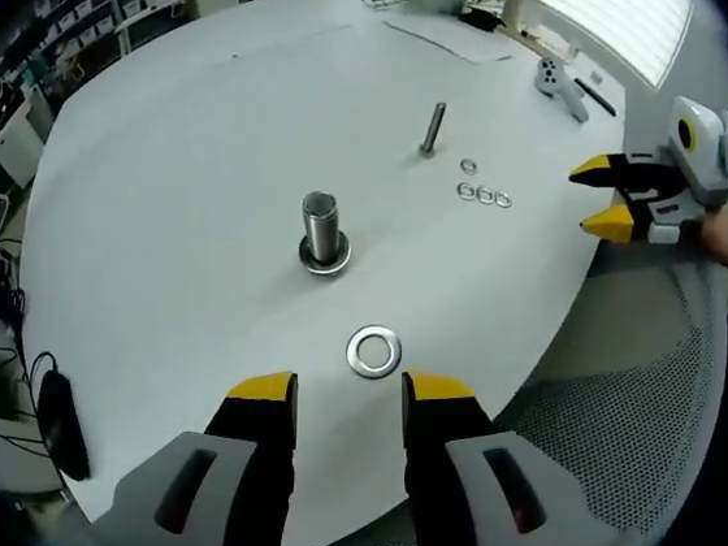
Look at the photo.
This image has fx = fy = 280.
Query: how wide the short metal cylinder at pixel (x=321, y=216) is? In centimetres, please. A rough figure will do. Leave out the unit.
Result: 2
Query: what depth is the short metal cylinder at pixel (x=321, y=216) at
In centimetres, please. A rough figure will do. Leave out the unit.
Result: 14
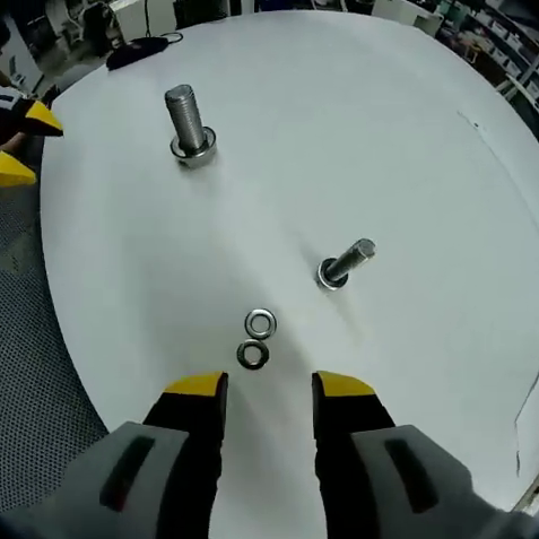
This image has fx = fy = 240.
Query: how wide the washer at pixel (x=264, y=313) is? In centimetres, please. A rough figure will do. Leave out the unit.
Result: 2
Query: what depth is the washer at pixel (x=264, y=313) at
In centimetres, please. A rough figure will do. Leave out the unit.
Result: 15
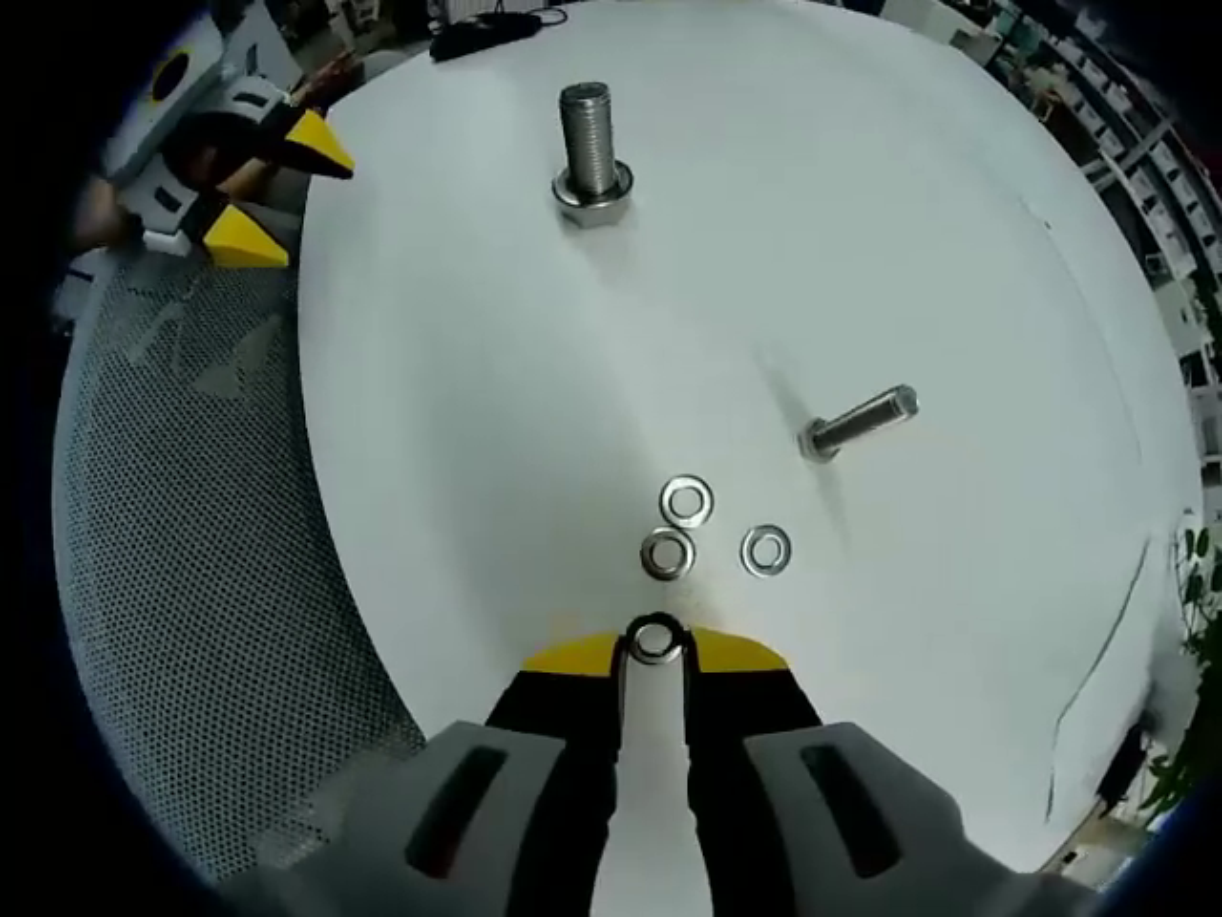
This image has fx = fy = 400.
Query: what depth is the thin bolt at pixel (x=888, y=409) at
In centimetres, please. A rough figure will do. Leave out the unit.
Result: 9
